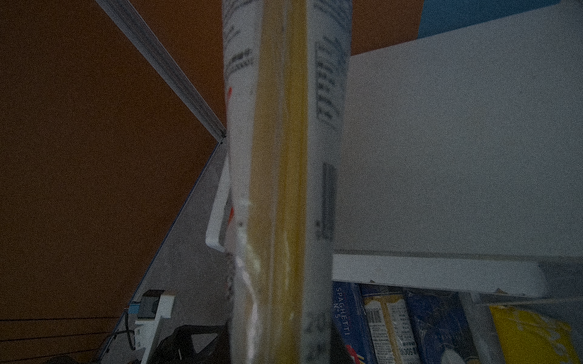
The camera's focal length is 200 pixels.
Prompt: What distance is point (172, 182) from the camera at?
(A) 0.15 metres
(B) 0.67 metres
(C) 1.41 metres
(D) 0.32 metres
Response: (B) 0.67 metres

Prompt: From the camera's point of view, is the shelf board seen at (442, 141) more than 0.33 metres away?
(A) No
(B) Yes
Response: (A) No

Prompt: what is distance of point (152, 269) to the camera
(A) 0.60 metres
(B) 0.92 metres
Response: (A) 0.60 metres

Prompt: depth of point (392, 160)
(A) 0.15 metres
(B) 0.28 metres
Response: (A) 0.15 metres

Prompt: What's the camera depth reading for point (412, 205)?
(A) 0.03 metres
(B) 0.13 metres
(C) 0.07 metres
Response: (B) 0.13 metres

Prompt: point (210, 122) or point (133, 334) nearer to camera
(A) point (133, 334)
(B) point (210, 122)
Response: (A) point (133, 334)

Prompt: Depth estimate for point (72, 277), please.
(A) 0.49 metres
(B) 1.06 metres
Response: (A) 0.49 metres

